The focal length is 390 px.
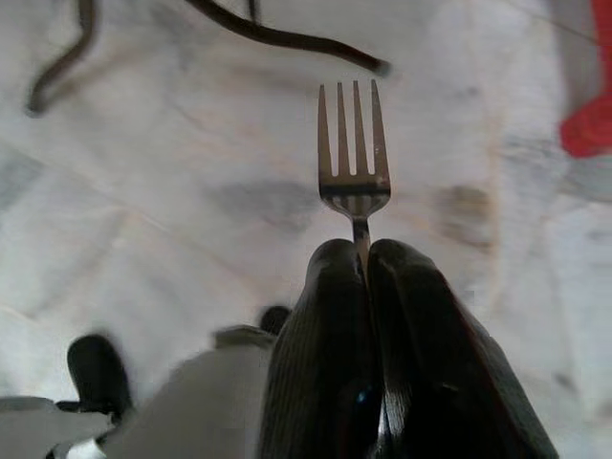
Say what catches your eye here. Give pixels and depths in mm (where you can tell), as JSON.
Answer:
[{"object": "fork", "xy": [355, 185], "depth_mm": 122}, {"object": "pale floor", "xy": [172, 191]}]

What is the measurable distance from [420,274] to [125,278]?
67.2 centimetres

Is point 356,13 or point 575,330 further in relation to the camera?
point 356,13

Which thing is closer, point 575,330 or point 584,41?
point 575,330

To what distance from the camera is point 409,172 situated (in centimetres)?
66.3

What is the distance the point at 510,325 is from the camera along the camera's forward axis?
63.2 cm

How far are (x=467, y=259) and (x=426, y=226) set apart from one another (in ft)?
0.29

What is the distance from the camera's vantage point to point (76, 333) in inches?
25.53

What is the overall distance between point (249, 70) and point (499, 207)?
0.53 m

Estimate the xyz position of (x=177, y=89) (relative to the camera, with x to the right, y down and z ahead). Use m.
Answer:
(-0.238, -0.260, 0.735)

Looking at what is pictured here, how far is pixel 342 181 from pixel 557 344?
0.69 m

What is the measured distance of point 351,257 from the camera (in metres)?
0.08

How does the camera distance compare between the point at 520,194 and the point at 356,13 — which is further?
the point at 356,13

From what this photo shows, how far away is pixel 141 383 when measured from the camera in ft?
2.08

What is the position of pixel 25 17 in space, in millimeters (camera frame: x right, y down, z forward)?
(-582, -438, 811)

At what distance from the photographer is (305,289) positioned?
7.4 centimetres

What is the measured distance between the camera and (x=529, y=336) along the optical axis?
629mm

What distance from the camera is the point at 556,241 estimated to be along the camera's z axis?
2.101 ft
